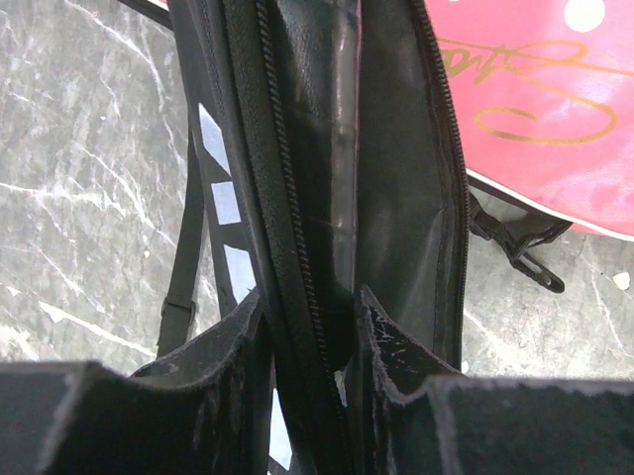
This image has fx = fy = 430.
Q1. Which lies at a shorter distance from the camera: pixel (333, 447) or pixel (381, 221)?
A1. pixel (333, 447)

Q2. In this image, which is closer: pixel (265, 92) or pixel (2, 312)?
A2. pixel (265, 92)

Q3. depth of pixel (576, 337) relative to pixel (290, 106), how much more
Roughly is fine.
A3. around 16 cm

